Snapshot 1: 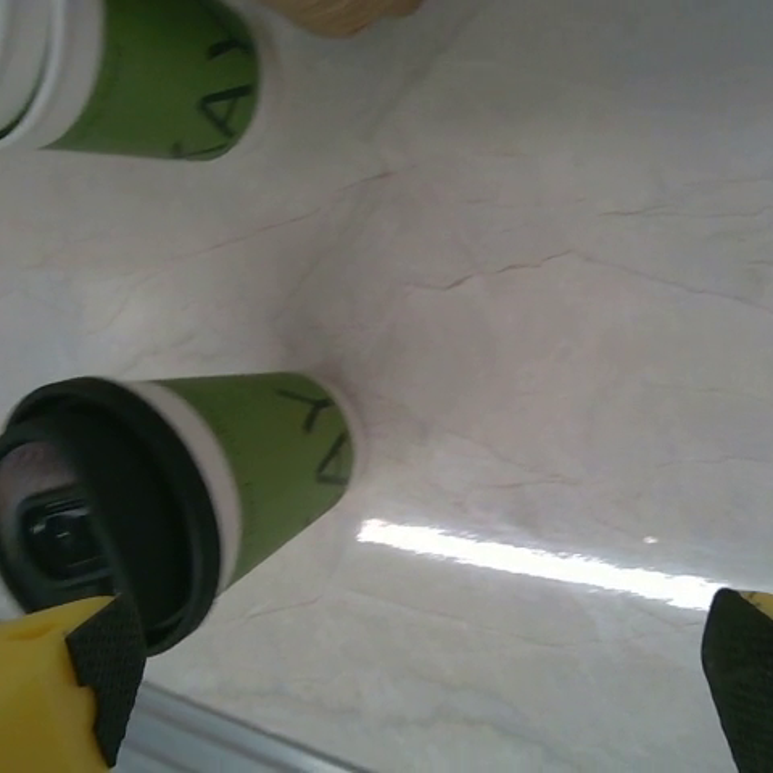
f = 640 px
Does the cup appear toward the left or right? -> left
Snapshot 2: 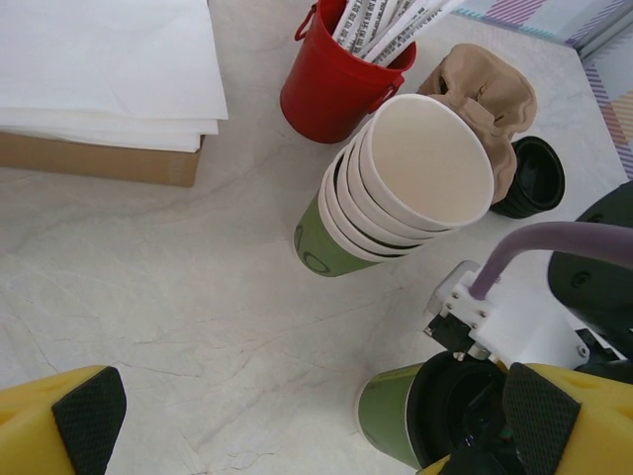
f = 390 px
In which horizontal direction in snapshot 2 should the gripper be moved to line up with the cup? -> right
